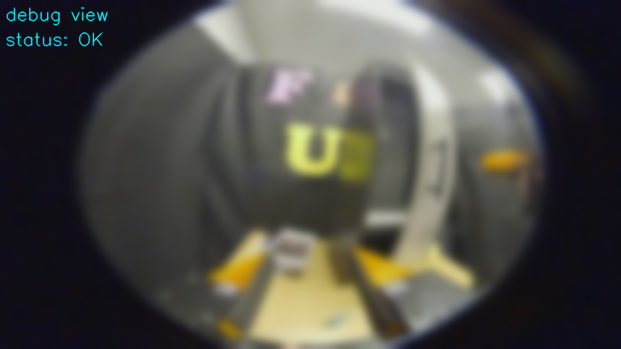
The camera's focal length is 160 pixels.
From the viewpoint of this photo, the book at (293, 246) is 0.608 meters away.
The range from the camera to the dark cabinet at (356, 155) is 0.560 meters.
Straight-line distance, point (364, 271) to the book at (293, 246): 0.586 meters.
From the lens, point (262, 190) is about 0.912 meters away.
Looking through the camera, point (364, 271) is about 0.094 meters away.
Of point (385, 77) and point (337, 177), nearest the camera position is point (385, 77).
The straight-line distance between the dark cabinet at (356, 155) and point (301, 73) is 0.938 meters.
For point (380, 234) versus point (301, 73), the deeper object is point (301, 73).
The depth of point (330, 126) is 0.966 meters.
